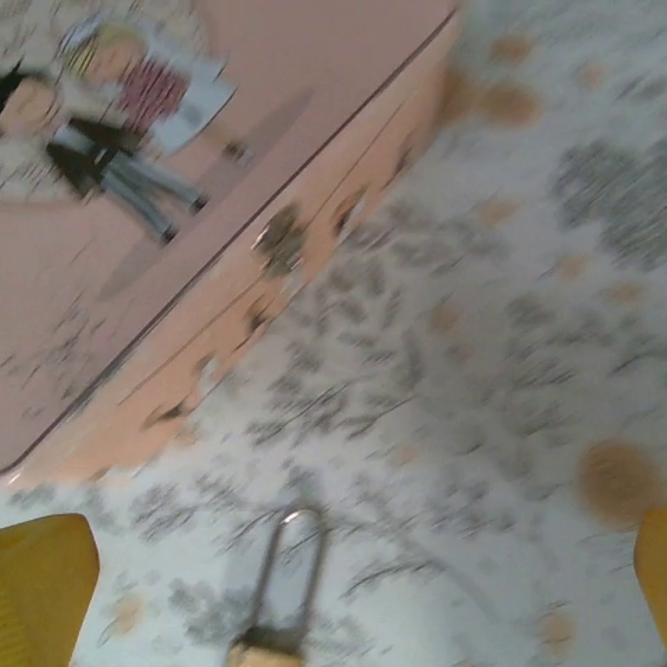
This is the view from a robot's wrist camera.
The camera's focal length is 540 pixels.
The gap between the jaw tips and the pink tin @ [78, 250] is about 14.0 cm.
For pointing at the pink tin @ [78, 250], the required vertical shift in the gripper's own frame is up.
